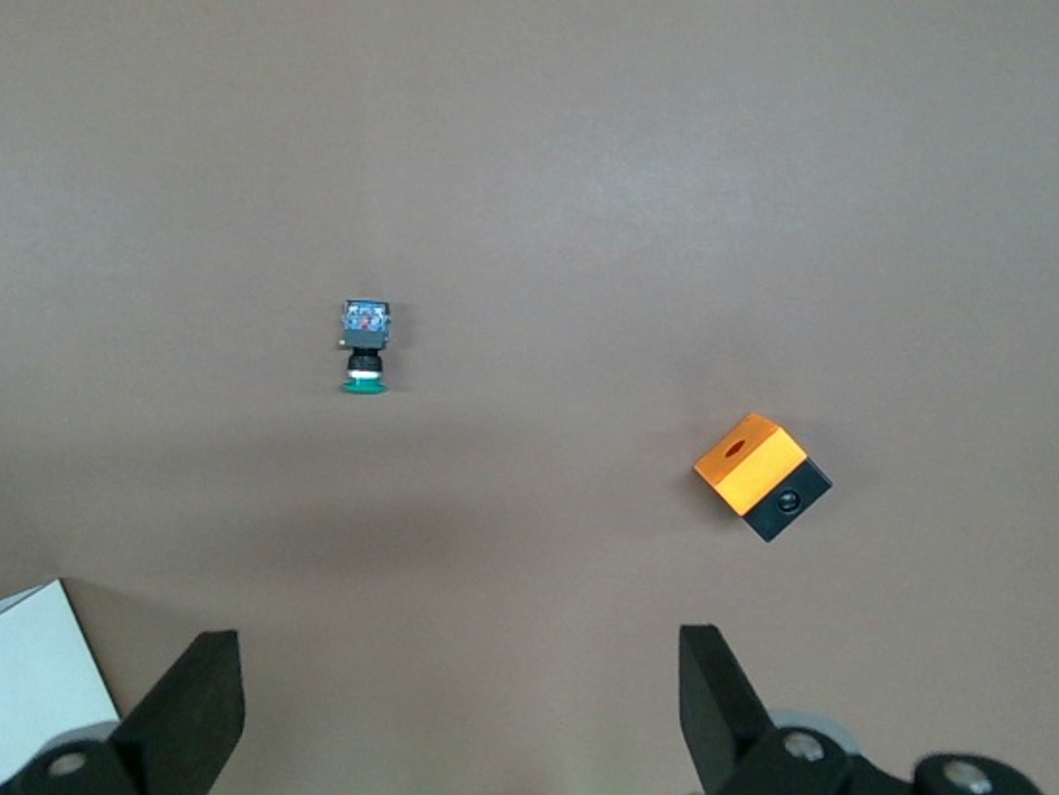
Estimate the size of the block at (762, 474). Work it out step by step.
Physical size ≈ 8.8 cm
Opposite edges: (727, 436), (800, 515)
Size in pixels = √((800 − 727)² + (515 − 436)²) = 108 px
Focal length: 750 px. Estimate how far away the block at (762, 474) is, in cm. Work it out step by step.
Depth = focal length × physical size ÷ size in pixels = 750 × 8.8 ÷ 108 = 61.1 cm
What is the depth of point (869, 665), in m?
0.684
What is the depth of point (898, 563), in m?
0.673
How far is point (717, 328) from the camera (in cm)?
65.1
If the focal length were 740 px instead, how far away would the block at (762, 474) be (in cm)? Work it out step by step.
Depth = focal length × physical size ÷ size in pixels = 740 × 8.8 ÷ 108 = 60.3 cm
